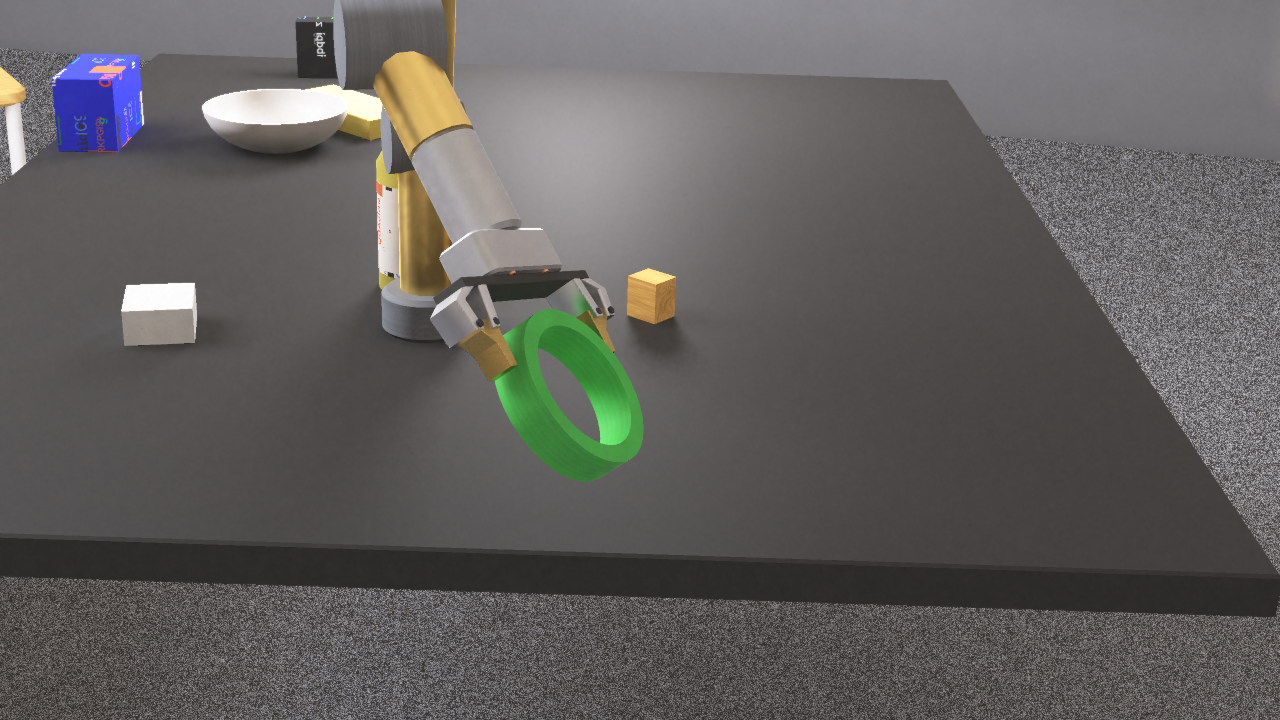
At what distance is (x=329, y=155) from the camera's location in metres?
1.84

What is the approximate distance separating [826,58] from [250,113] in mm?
3305

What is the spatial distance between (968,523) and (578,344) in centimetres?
28.9

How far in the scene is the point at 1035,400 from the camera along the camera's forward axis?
4.247 ft

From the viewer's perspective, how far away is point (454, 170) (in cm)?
98.3

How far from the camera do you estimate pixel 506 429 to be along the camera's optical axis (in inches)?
47.89

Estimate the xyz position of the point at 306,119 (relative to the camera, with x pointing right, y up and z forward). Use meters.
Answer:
(-0.366, 0.264, 1.912)

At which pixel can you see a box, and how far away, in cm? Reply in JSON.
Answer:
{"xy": [98, 103], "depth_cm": 180.1}

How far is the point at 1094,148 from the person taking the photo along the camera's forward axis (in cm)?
489.1

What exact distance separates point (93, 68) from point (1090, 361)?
1083mm

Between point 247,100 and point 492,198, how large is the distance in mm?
1006

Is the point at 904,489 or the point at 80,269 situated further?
the point at 80,269

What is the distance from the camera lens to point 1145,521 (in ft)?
3.67

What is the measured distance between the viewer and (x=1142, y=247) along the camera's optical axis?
4.08m

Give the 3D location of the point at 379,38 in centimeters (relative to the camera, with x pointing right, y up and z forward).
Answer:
(-14.8, 18.3, 99.2)

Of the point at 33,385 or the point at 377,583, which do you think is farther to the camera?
the point at 33,385

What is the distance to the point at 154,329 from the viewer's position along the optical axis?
133.3 centimetres

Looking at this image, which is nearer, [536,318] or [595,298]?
[536,318]
